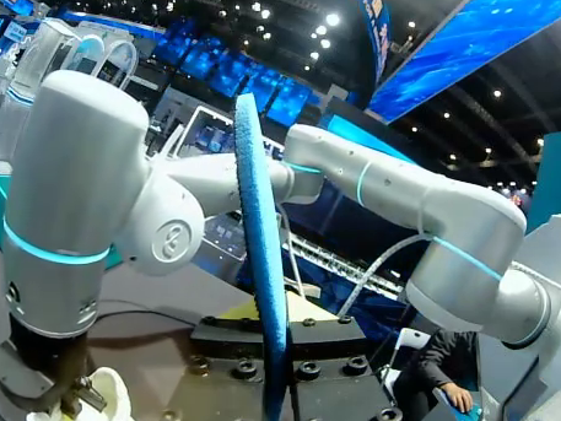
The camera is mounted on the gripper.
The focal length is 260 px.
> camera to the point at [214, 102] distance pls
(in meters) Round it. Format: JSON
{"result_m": 6.3}
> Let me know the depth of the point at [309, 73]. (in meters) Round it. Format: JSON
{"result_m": 6.3}
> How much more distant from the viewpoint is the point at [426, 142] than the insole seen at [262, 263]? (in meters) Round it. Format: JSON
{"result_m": 6.1}
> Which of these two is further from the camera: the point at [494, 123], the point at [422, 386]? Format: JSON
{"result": "point at [494, 123]"}
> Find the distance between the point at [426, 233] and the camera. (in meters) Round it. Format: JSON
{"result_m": 0.3}
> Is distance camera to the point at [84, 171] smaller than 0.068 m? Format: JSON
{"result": false}
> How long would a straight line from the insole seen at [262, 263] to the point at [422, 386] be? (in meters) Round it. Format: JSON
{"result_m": 1.4}
